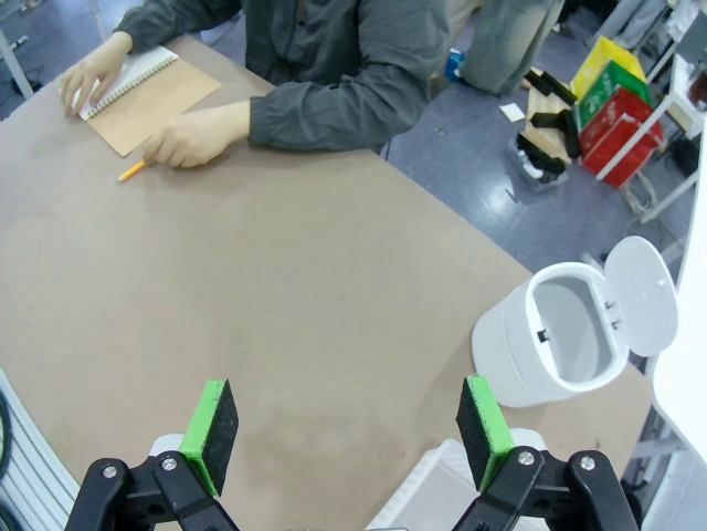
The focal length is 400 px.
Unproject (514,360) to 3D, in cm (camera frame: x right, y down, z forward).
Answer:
(16.1, 8.4, 37.6)

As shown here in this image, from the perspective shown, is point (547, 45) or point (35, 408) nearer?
point (35, 408)

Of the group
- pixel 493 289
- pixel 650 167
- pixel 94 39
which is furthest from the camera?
pixel 650 167

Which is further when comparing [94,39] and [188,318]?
[94,39]

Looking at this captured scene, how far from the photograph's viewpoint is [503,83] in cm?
187.6

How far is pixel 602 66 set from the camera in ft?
5.974

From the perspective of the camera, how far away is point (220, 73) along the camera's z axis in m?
0.606

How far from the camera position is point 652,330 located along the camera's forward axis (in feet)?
0.989

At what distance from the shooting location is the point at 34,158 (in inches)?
19.60

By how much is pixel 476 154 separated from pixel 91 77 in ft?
5.428

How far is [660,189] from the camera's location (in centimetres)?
196.0

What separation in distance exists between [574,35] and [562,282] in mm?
3319

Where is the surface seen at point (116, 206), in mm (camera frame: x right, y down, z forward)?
(-331, -98, 485)

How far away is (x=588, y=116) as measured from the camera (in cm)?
188.1

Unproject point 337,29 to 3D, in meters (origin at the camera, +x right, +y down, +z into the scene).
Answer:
(-0.025, -0.378, 0.533)

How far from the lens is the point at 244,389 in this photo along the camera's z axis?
42.1 centimetres

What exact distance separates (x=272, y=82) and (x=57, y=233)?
48.0 cm

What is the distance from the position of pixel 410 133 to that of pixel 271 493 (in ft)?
5.552

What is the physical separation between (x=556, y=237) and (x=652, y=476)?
120.3cm

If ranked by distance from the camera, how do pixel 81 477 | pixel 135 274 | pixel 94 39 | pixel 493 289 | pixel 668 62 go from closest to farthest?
pixel 81 477 < pixel 135 274 < pixel 493 289 < pixel 94 39 < pixel 668 62

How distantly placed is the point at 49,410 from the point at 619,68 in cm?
251.2

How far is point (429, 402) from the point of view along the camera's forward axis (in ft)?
1.450

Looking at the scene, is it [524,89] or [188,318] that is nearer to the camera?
[188,318]
